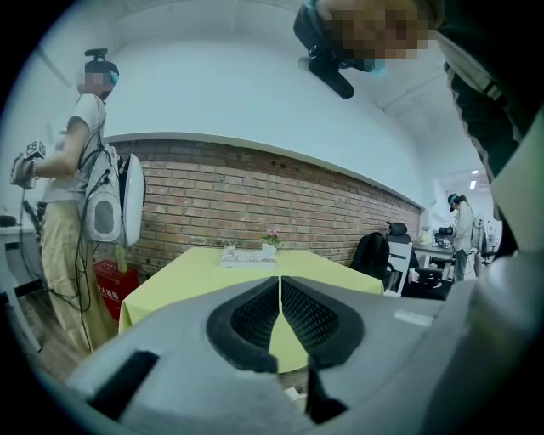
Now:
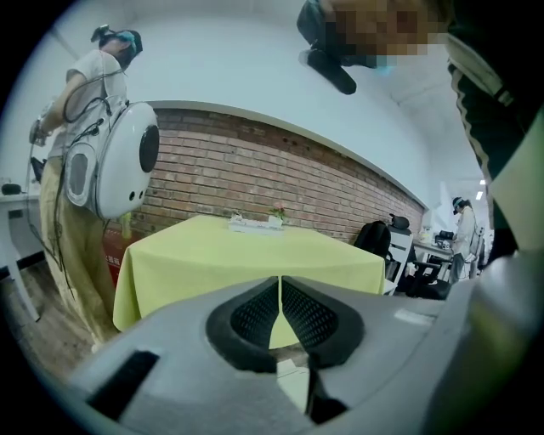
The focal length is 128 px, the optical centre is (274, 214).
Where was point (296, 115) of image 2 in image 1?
[281, 137]
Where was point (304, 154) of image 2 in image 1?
[293, 175]
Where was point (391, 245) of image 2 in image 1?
[391, 256]
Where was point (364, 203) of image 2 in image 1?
[359, 216]
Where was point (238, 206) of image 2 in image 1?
[231, 235]
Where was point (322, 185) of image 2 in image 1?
[314, 204]
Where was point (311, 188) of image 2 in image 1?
[303, 208]
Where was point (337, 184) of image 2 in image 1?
[330, 201]
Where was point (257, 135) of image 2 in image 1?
[245, 161]
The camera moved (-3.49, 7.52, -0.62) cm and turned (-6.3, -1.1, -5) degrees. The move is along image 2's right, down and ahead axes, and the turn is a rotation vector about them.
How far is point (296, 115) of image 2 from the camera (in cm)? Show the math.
Match in image 1: (281, 137)
Lens distortion: too large to triangulate
Depth ~ 72.1 cm
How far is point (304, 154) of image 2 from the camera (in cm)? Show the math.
Match in image 1: (293, 175)
Lens distortion: small
Corrected for the turn = (293, 175) rotated by (6.3, 1.1, 5) degrees = (300, 161)
Parallax in y = 161 - 154 = 7 px, too small to triangulate
Depth ~ 91.4 cm
